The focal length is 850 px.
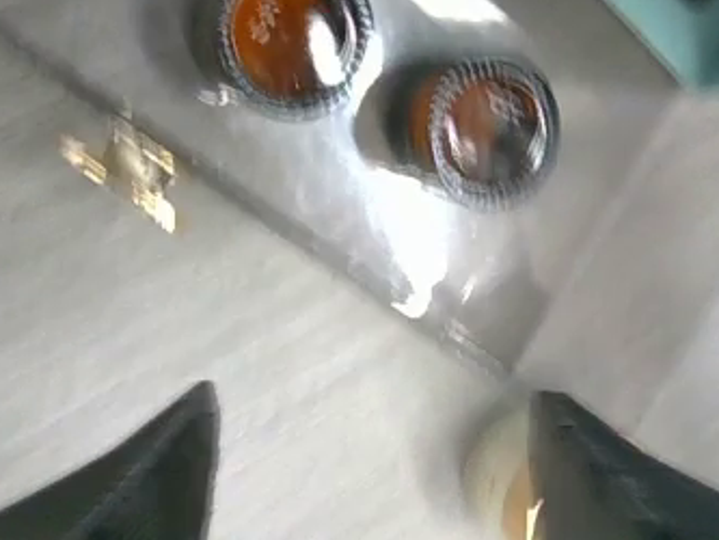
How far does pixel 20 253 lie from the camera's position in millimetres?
247

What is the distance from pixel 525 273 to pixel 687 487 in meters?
0.222

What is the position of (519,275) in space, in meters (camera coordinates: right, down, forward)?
(0.060, 0.002, 0.313)

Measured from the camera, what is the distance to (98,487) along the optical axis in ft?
0.321

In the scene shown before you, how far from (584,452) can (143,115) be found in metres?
0.186

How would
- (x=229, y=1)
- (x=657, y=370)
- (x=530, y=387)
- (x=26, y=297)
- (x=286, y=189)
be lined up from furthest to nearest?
(x=657, y=370) → (x=530, y=387) → (x=286, y=189) → (x=26, y=297) → (x=229, y=1)

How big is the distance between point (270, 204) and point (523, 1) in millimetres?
114

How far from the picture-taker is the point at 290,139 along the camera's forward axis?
0.272 metres

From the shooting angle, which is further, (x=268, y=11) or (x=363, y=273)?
(x=363, y=273)

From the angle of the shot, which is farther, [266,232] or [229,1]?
[266,232]

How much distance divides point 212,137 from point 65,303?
6.6cm

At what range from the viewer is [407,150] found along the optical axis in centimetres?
28.5

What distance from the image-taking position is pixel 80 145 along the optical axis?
24.9cm

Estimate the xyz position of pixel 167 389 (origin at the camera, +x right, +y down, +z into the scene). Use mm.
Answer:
(-61, 38, 271)

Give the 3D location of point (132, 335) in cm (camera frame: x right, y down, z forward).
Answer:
(-6.9, 2.0, 26.4)

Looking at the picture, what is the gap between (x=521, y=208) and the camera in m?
0.309

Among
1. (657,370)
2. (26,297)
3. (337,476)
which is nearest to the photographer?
(26,297)

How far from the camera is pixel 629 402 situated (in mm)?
346

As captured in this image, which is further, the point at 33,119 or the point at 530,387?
the point at 530,387

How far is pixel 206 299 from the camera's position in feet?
0.886

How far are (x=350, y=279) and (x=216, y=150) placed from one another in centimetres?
6.2

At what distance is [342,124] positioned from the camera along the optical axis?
0.911ft

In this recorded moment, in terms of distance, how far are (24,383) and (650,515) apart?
212 millimetres
